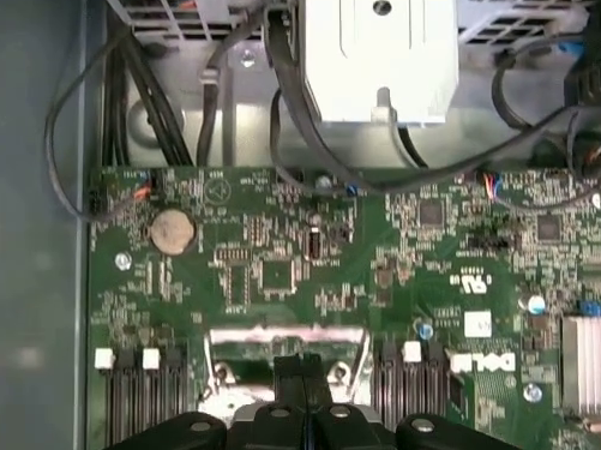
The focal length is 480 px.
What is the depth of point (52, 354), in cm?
19.1
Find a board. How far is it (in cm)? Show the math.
Location: (444, 273)
Edge pixels: (89, 308), (562, 317)
Size in the image = sqrt((562 - 89)^2 + (317 - 308)^2) = 473 px
Actual size ≈ 22.7 cm
Depth = focal length * actual size / size in the image = 480 * 22.7 / 473 = 23.0 cm
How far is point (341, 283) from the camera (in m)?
0.226
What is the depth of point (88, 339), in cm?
22.1
